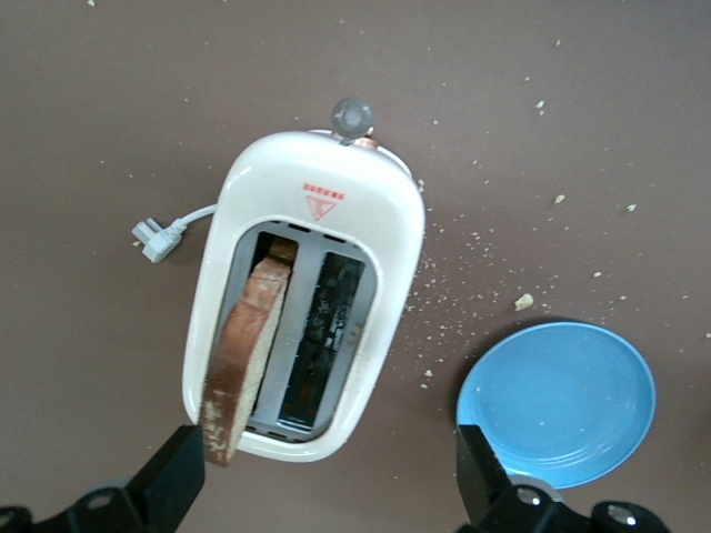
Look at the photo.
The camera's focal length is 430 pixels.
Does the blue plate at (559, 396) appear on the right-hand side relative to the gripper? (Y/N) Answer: Y.
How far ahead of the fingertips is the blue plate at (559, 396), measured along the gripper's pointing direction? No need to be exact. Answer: 28cm.
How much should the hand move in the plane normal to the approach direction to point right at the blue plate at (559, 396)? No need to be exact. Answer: Right: 22cm, down: 10cm.
